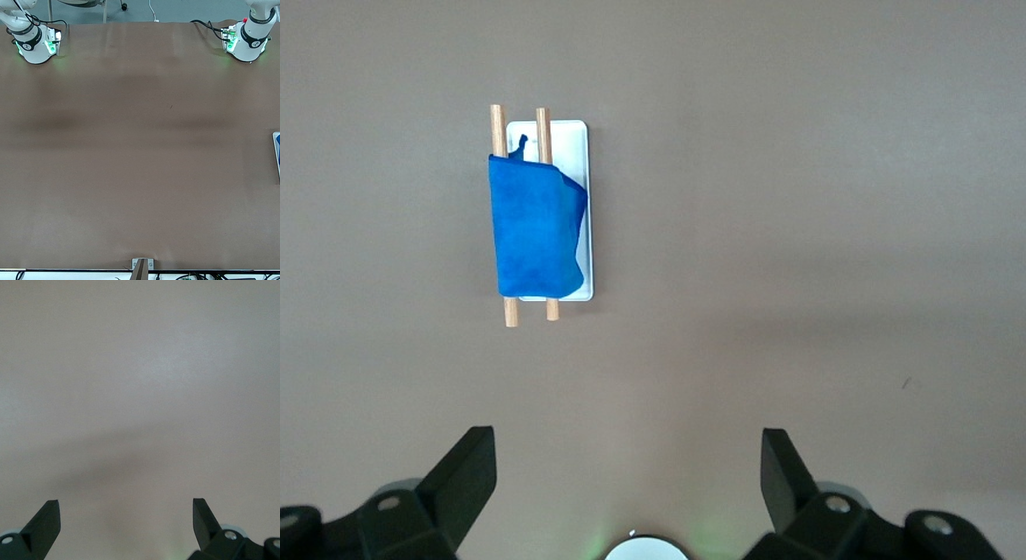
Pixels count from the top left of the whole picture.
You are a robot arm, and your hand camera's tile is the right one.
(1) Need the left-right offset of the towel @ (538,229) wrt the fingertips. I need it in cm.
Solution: 12.2 centimeters to the left
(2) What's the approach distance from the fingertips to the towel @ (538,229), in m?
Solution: 0.347 meters
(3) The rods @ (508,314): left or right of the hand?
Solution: left
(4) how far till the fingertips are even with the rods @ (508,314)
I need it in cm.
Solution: 35.1 centimeters
